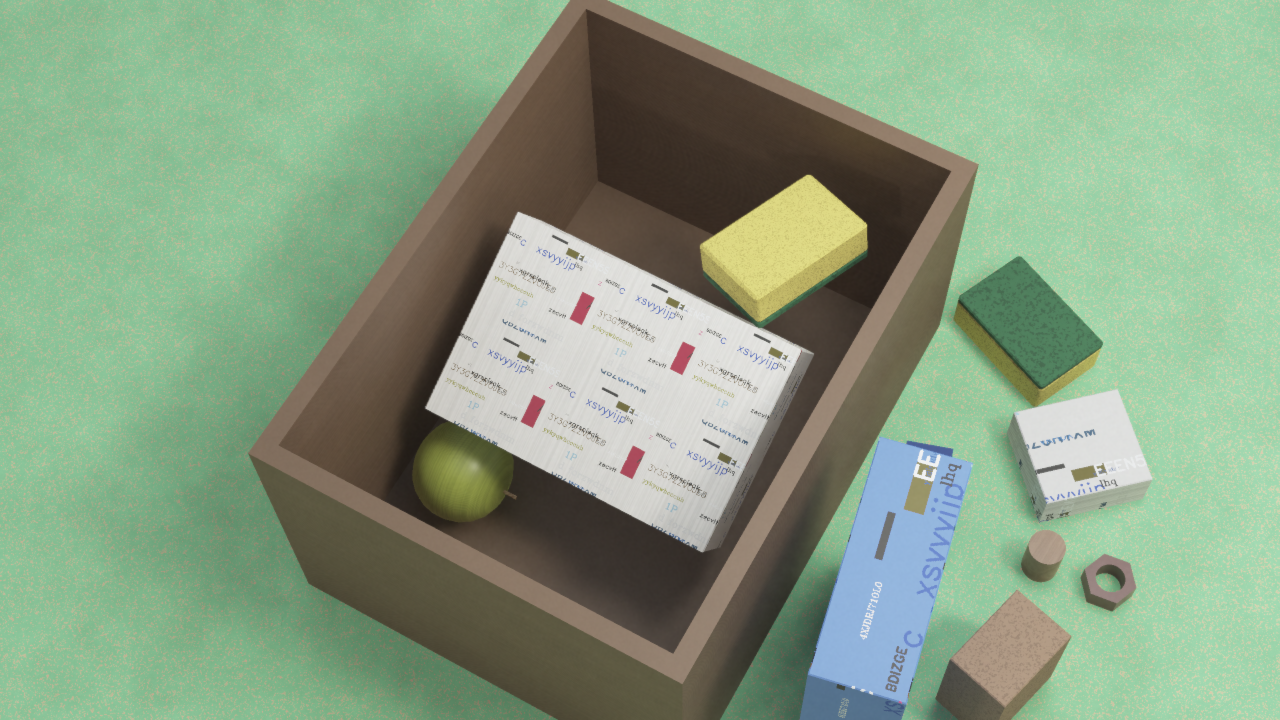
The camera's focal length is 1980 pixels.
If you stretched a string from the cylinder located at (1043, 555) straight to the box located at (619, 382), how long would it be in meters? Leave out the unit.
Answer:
0.32
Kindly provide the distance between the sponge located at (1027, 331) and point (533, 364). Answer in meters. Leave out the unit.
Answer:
0.37
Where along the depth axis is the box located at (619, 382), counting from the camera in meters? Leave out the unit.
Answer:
1.30
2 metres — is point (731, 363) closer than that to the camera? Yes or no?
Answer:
Yes.
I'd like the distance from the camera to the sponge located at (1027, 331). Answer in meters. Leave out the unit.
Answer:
1.44
